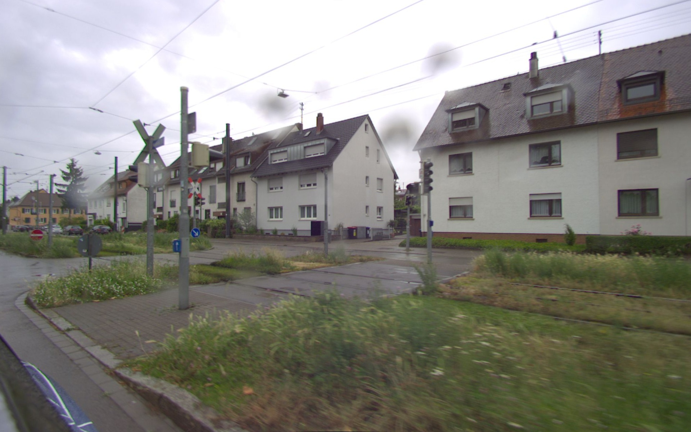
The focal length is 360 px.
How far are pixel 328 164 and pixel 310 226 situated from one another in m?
5.72

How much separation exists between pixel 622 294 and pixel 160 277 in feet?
35.6

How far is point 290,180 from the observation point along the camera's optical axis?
1322 inches

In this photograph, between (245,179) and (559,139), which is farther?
(245,179)

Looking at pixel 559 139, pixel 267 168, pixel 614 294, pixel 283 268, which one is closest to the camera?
pixel 614 294

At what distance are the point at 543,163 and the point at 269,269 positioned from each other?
68.2 feet

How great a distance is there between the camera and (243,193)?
39994mm

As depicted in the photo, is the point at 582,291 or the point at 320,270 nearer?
the point at 582,291

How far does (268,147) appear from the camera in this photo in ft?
132

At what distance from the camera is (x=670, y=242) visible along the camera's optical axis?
1404cm

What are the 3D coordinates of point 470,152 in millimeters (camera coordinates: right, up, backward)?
(8205, 3808, -22574)

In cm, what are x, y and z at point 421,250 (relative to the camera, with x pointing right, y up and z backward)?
(475, -201, -2102)

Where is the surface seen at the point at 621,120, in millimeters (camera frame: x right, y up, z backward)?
(13623, 4436, -17417)

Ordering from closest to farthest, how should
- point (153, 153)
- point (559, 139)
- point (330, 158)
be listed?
1. point (153, 153)
2. point (559, 139)
3. point (330, 158)

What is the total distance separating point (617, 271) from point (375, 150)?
92.1ft

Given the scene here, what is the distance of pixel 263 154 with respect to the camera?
39467 millimetres

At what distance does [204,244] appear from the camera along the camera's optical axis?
21781 mm

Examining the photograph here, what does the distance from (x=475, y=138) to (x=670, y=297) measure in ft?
53.5

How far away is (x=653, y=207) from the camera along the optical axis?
17237 mm

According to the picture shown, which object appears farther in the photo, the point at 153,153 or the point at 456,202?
the point at 456,202

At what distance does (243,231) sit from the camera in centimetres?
3822

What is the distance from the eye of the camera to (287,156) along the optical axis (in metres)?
35.3

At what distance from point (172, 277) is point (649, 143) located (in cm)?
2119
